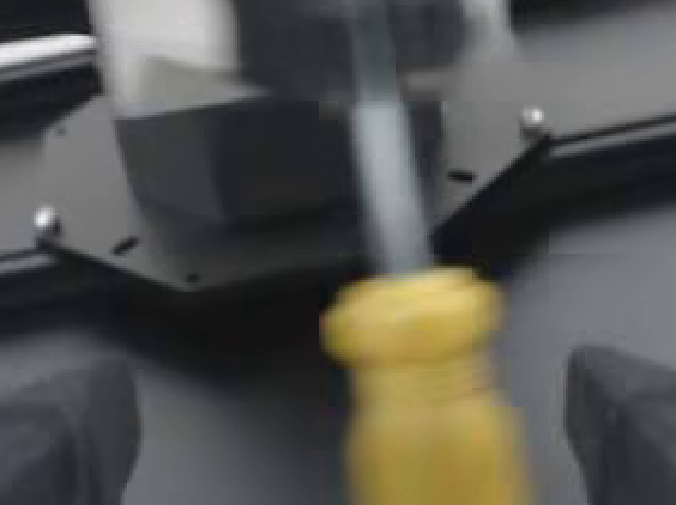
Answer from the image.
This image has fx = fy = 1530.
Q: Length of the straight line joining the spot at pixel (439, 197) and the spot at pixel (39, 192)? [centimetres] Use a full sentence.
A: The spot at pixel (439, 197) and the spot at pixel (39, 192) are 16.1 cm apart.
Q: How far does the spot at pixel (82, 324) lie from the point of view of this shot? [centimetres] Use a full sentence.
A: From the lens, the spot at pixel (82, 324) is about 58.3 cm away.
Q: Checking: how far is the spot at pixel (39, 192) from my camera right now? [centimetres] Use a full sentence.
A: The spot at pixel (39, 192) has a depth from the camera of 61.1 cm.
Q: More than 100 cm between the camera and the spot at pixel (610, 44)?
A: no
